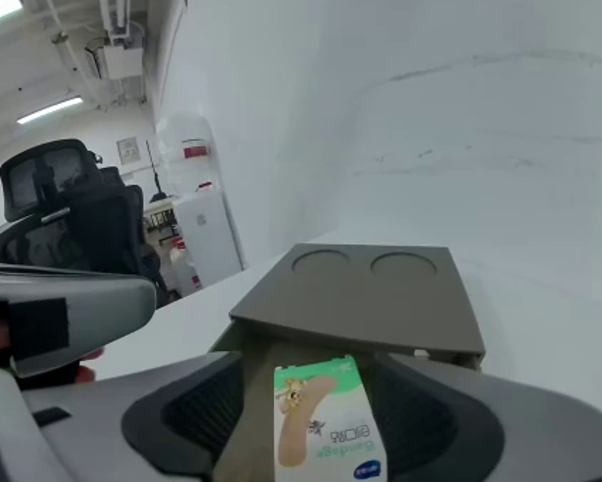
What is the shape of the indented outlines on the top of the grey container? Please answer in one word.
Round
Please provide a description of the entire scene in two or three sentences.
A gripper with dark, ridged pads is positioned around a small bandage box with green and white packaging, in front of an open grey container on a white surface. A white wall with faint grey marks rises behind the container. In the background on the left are a black mesh office chair, a white appliance-like unit and ceiling lights.
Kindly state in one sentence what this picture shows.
The picture shows a gripper at a small box of bandages beside a grey container on a white surface, with a room visible in the background.
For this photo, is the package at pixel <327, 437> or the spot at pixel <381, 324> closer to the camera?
The closer one is the package at pixel <327, 437>.
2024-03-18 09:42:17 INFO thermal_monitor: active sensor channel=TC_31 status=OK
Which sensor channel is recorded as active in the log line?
Channel TC_31
